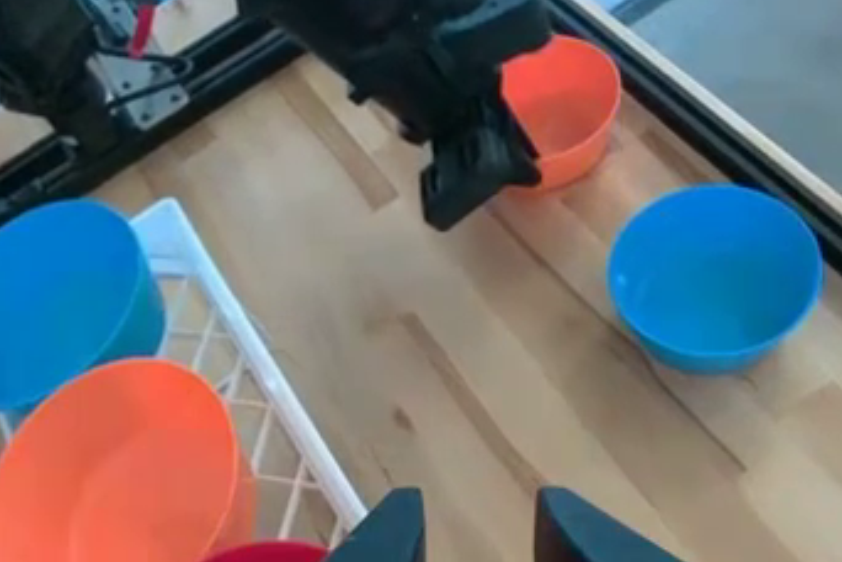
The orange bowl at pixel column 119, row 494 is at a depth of 0.370 meters.
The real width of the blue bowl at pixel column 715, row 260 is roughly 0.113 meters.
